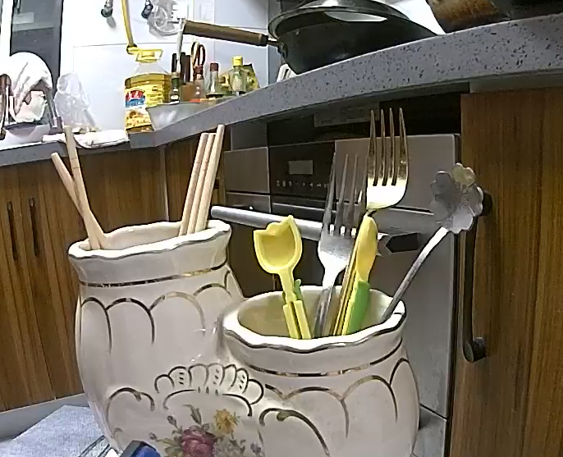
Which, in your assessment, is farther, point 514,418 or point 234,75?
point 234,75

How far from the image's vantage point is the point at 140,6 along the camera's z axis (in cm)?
178.1

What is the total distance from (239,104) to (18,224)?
76.8 centimetres

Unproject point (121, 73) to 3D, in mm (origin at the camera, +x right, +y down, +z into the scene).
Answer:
(-597, -580, 1747)

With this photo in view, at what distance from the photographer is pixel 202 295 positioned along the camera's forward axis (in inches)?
8.87

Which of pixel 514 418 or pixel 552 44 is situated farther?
pixel 514 418

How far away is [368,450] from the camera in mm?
189

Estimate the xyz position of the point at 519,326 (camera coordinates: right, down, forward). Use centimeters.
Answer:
(19.9, 8.0, 38.5)

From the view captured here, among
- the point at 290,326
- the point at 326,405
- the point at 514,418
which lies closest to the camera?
the point at 326,405

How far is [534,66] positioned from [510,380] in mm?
267

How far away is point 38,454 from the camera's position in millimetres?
307

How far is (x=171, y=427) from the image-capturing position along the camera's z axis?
0.215m

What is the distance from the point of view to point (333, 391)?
0.188 metres

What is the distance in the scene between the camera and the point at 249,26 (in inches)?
69.24

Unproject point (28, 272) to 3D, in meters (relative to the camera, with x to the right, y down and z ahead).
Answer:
(-0.681, 0.093, 1.231)

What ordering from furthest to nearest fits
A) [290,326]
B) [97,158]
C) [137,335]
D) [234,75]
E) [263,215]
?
[234,75] > [97,158] > [263,215] > [290,326] > [137,335]

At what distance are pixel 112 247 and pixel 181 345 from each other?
0.282 ft

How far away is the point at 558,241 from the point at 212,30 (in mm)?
851

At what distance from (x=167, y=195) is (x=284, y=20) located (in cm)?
60.8

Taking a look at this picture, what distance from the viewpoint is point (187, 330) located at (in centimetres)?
21.8

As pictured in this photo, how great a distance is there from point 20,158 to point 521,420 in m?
1.242

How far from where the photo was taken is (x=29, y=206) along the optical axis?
1222 millimetres

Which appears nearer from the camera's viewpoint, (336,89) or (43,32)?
(336,89)
